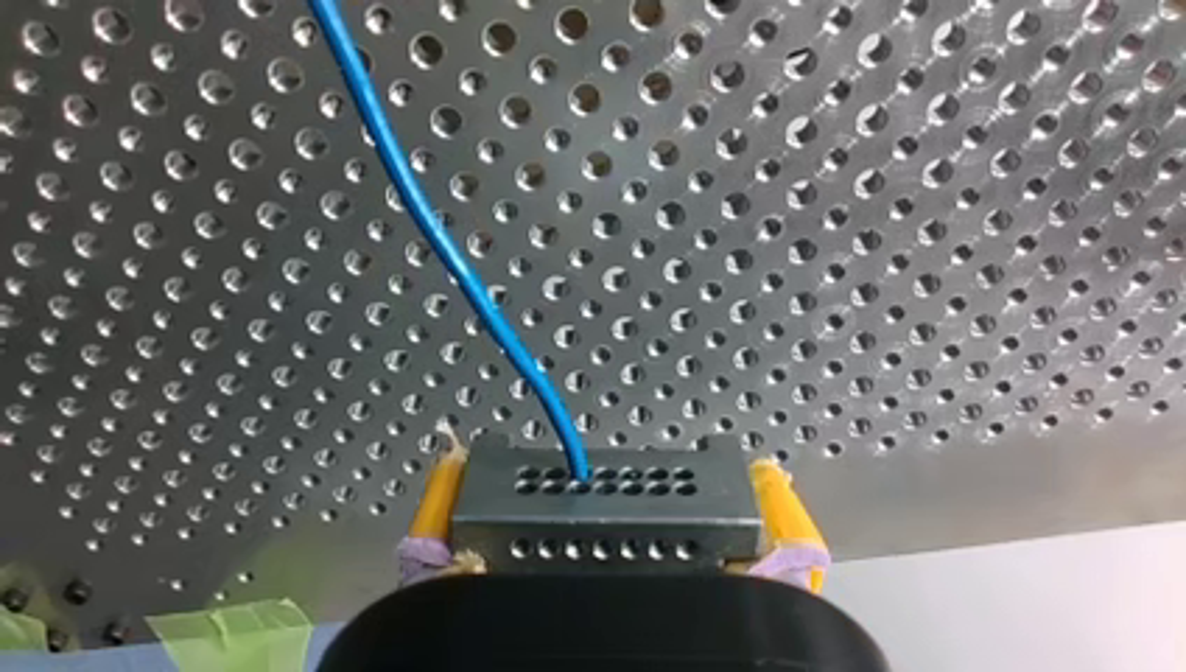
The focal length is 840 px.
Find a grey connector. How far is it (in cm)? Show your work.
Location: (602, 530)
Endpoints: (448, 506), (756, 506)
Size in pixels = 756 - 448 = 308 px
Actual size ~ 4.1 cm
Distance from the camera = focal length * actual size / size in pixels = 840 * 4.1 / 308 = 11.2 cm
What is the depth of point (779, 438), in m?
0.318
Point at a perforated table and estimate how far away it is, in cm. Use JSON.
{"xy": [907, 239], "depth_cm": 26.7}
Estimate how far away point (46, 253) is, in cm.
26.5
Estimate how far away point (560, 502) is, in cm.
11.3
